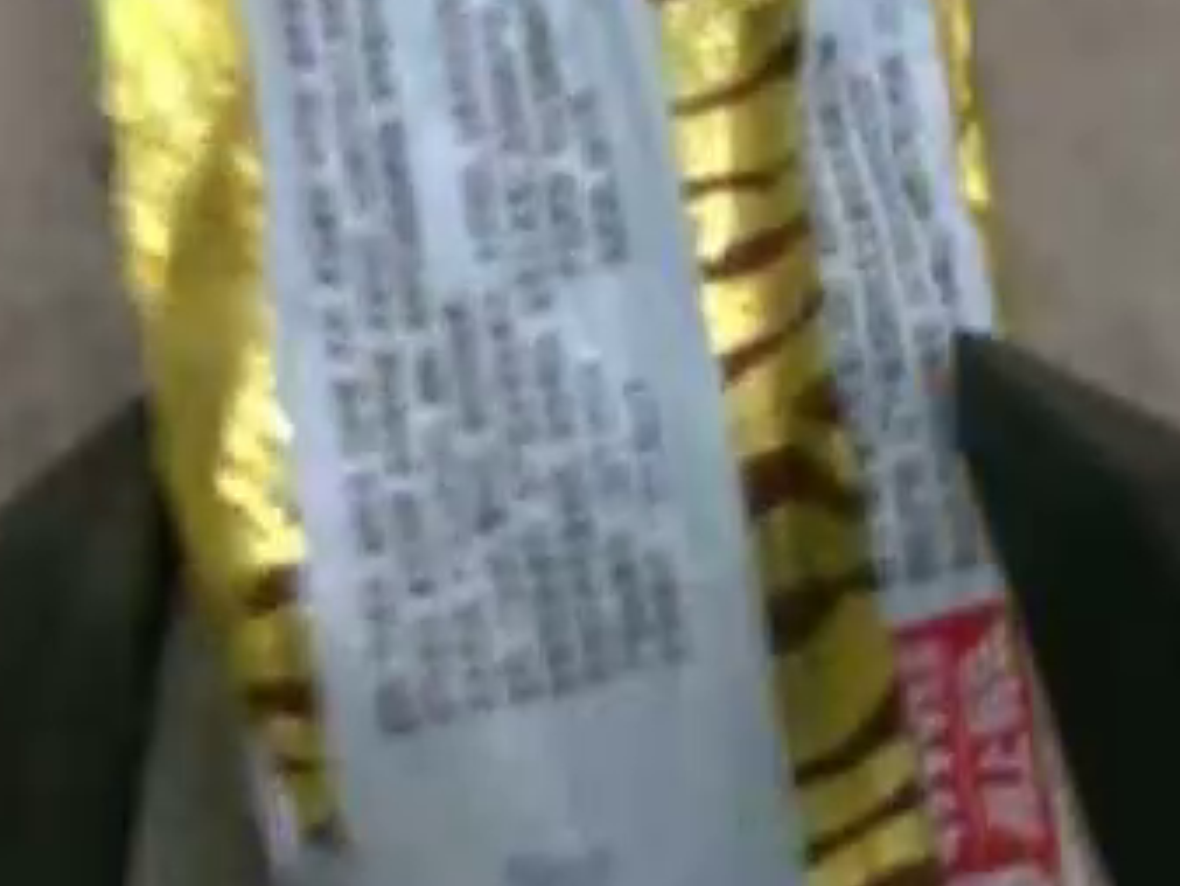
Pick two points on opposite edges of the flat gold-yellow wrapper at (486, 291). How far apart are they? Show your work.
Physical size ≈ 7.1 cm
Opposite edges: (149, 374), (989, 169)
Size in the image = √((989 - 149)² + (374 - 169)²) = 865 px
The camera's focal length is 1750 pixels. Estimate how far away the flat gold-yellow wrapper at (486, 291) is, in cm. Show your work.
Distance from the camera = focal length × physical size / size in the image = 1750 × 7.1 / 865 = 14.4 cm
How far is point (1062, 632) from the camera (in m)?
0.114
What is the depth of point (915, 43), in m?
0.146
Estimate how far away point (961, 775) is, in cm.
14.0
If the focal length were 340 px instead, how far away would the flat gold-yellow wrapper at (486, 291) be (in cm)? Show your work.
Distance from the camera = focal length × physical size / size in the image = 340 × 7.1 / 865 = 2.8 cm
